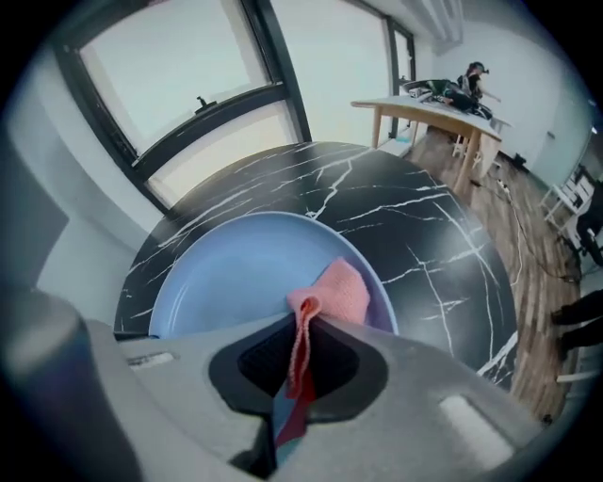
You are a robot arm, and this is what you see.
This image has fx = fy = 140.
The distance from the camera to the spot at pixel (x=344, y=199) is 0.18 meters.
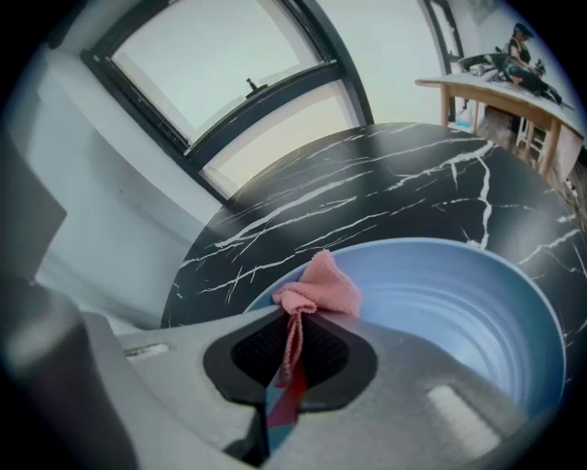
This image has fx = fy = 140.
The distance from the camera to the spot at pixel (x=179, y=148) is 0.41 meters.
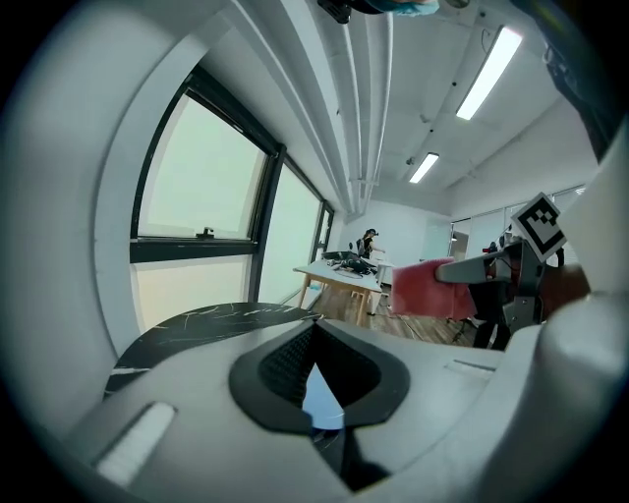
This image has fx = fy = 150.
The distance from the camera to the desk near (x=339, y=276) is 1.36 meters.
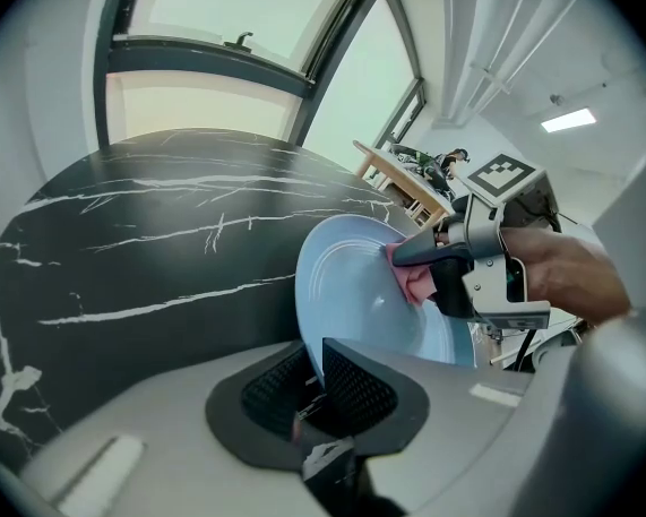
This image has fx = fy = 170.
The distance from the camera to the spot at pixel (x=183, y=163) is 0.18 meters.
